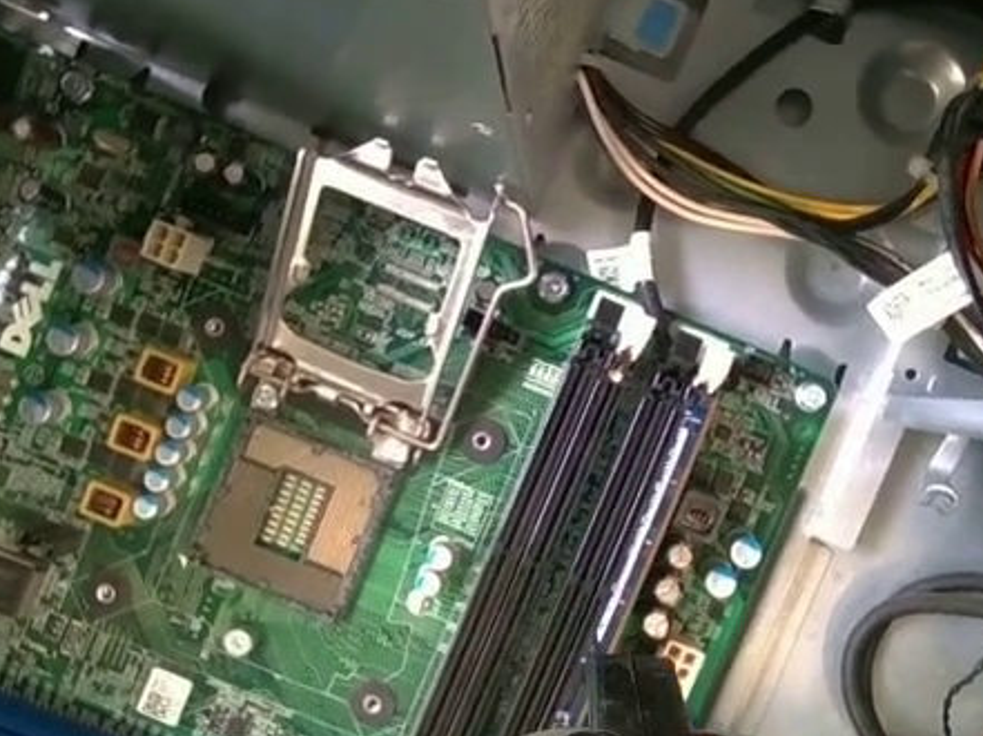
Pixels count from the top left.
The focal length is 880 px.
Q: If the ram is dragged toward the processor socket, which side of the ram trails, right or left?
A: right
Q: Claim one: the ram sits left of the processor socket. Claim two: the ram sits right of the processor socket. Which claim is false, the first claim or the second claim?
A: the first claim
